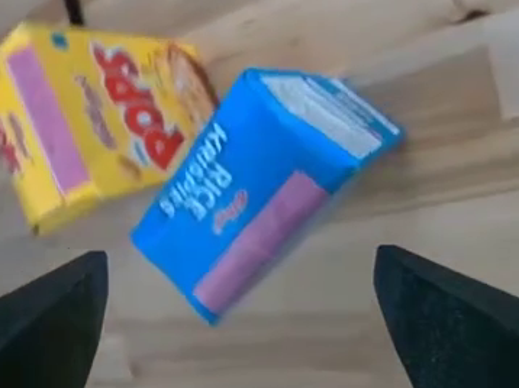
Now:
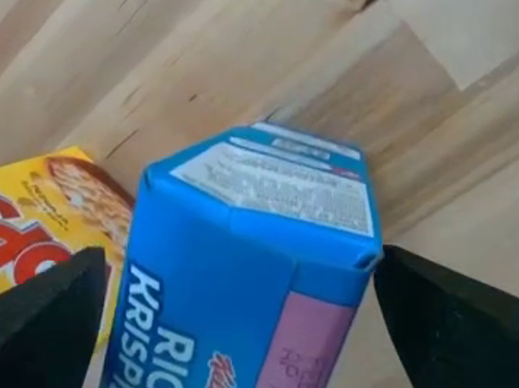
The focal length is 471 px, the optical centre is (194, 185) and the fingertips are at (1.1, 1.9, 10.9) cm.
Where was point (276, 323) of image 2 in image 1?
[281, 185]
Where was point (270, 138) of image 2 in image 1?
[336, 90]
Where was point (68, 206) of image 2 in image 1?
[172, 86]
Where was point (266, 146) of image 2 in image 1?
[329, 94]
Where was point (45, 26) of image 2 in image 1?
out of view
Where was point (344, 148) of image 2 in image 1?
[389, 123]
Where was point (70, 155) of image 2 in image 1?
[186, 50]
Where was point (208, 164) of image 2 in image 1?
[283, 83]
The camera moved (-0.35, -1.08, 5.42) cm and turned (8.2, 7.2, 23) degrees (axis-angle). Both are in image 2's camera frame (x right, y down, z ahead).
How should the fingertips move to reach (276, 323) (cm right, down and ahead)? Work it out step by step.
In image 1: (281, 185)
Lens distortion: small
Without the rotation = (281, 185) rotated by (-8.2, -7.2, -23) degrees = (229, 228)
Parallax in y = 228 - 323 = -95 px
Pixels from centre = 228 - 185 = 43 px
Depth = (focal length × move down - pixels from centre × move ahead) / parallax = (471 × (-1.08) - 43 × 5.42) / (-95) = (-508.68 - 233.06) / (-95) = -741.74 / (-95) = 7.8 cm
Right of the camera = (x - centre x) × depth / focal length = (276 - 194) × 7.8 / 471 = 1.4 cm
Down from the camera = (y - centre y) × depth / focal length = (323 - 185) × 7.8 / 471 = 2.3 cm
Offset = (right, down, depth) - fingertips = (1.4, 2.3, 7.8) - (1.1, 1.9, 10.9) = (0.3, 0.4, -3.1) cm
Between the fingers? maybe
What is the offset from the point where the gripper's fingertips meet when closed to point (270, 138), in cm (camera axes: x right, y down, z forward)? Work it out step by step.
In image 1: (336, 90)
Lens distortion: small
Without the rotation = (336, 90) rotated by (-8.2, -7.2, -23) degrees = (240, 125)
Parallax in x = 240 - 270 = -30 px
Pixels from centre = 240 - 194 = 46 px
Depth = (focal length × move right - pixels from centre × move ahead) / parallax = (471 × (-0.35) - 46 × 5.42) / (-30) = (-164.85 - 249.32) / (-30) = -414.17 / (-30) = 13.8 cm
Right of the camera = (x - centre x) × depth / focal length = (270 - 194) × 13.8 / 471 = 2.2 cm
Down from the camera = (y - centre y) × depth / focal length = (138 - 185) × 13.8 / 471 = -1.4 cm
Offset = (right, down, depth) - fingertips = (2.2, -1.4, 13.8) - (1.1, 1.9, 10.9) = (1.1, -3.3, 2.9) cm
Between the fingers? no
